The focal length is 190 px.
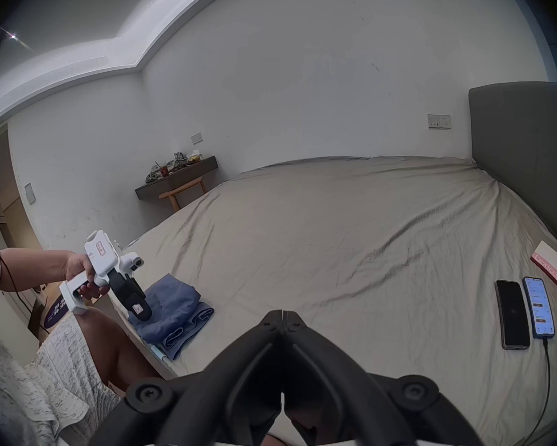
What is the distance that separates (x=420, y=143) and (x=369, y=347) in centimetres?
135.2

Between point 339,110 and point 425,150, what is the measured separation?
0.664 meters

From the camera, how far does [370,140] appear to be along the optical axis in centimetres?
118.3

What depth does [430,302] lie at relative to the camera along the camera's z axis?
0.260 meters

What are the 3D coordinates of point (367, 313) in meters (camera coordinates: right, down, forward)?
(0.158, 0.158, 0.293)

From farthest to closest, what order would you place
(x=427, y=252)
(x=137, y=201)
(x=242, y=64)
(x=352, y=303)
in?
(x=137, y=201)
(x=242, y=64)
(x=427, y=252)
(x=352, y=303)

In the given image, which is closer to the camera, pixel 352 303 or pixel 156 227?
pixel 352 303

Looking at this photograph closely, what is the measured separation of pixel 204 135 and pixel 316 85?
1.234 m

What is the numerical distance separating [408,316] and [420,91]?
1.359 metres

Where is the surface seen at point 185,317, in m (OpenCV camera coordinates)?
(-0.195, 0.196, 0.342)

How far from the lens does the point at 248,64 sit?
1.231 m

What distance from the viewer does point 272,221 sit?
705 millimetres

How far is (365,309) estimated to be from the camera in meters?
0.301

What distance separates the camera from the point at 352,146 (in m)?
1.267

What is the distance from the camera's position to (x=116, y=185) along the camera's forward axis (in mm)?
1719

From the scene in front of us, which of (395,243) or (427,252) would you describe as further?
(395,243)

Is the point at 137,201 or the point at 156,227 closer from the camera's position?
the point at 156,227

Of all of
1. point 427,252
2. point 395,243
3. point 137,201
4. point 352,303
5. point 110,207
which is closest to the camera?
point 352,303

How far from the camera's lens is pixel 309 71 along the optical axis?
43.39 inches

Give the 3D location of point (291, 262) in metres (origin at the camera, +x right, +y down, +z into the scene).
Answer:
(0.033, 0.098, 0.475)

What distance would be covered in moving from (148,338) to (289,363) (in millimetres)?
374

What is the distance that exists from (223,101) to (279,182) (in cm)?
106.4

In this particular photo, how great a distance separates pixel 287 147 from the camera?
150.7 centimetres
